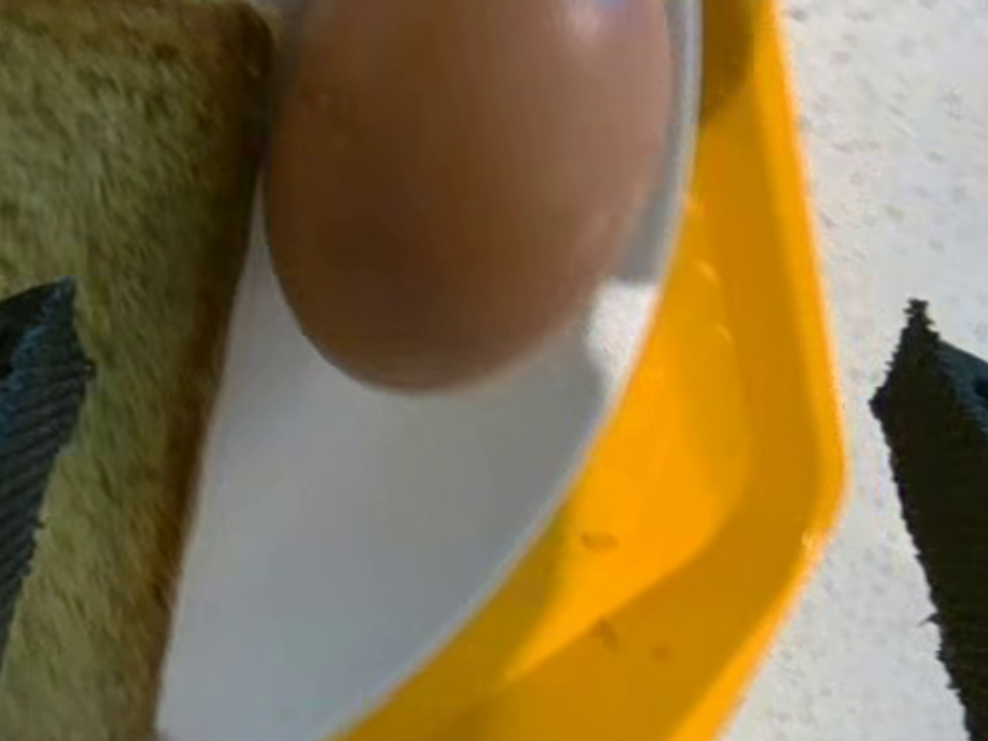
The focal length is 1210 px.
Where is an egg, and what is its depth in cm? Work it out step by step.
Position in the image: (468, 117)
Endpoints: (276, 105), (666, 150)
Size in the image = sqrt((666 - 276)^2 + (150 - 105)^2) = 393 px
Physical size: about 4.2 cm
Depth = focal length * physical size / size in the image = 1210 * 4.2 / 393 = 12.9 cm
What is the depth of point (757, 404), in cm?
22.8
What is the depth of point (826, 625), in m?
0.299
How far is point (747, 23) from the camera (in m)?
0.164
